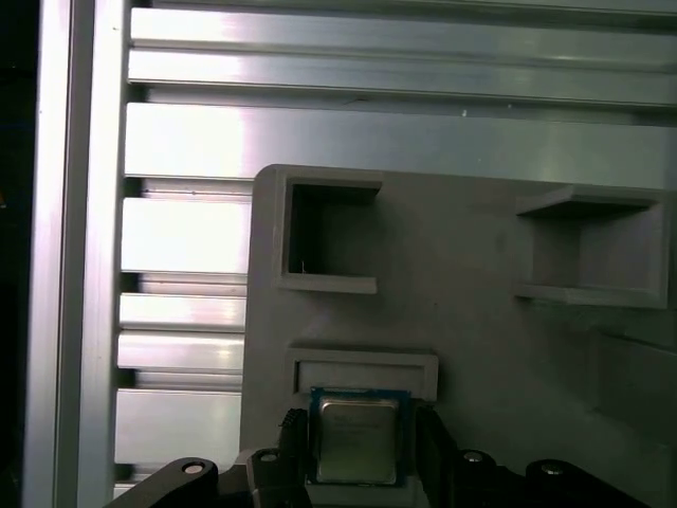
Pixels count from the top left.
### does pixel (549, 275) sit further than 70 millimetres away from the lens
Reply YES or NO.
YES

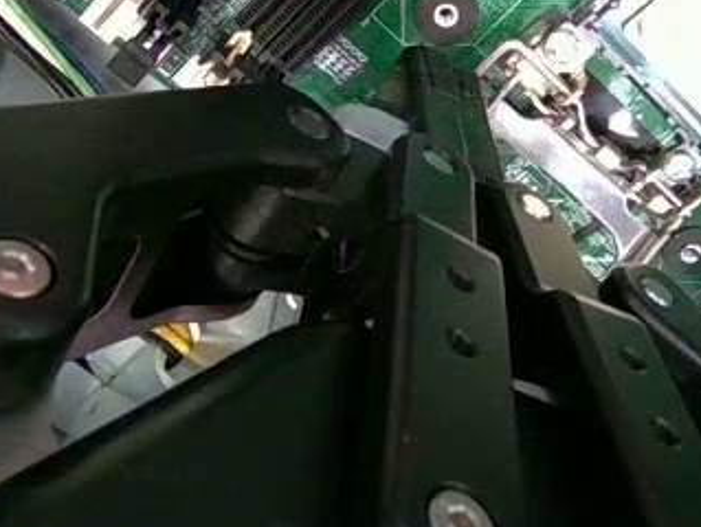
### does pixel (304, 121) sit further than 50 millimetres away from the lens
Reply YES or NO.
YES

